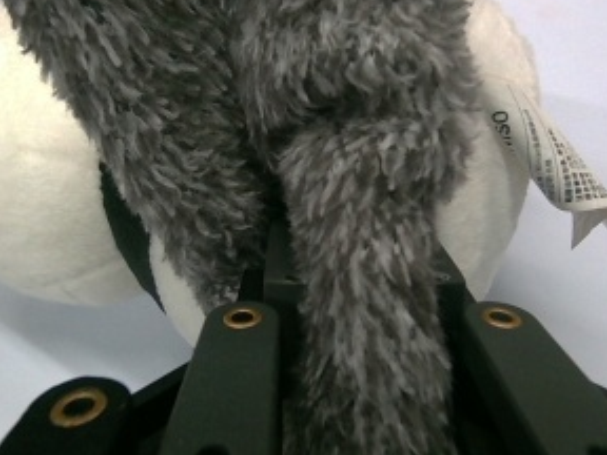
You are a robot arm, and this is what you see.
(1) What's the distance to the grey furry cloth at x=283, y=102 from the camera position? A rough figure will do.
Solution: 8 cm
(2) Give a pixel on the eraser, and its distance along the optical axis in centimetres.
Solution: no eraser in view
